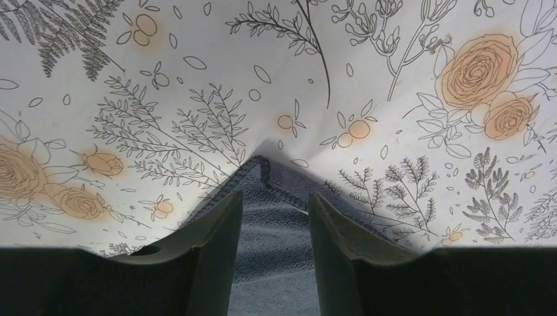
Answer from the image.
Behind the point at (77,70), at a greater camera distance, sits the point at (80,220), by 5.4cm.
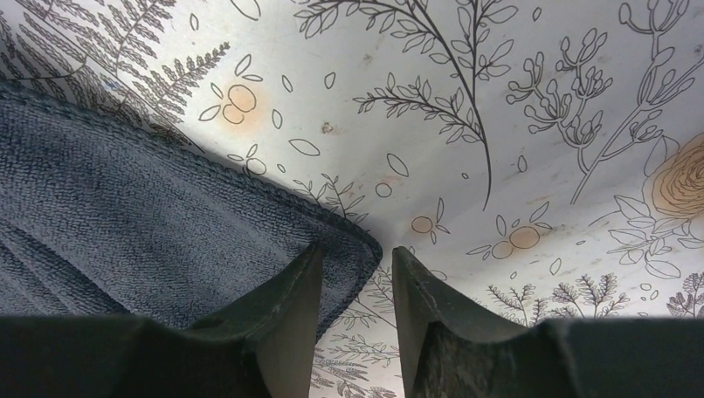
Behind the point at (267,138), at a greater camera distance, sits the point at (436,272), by 3.6cm.
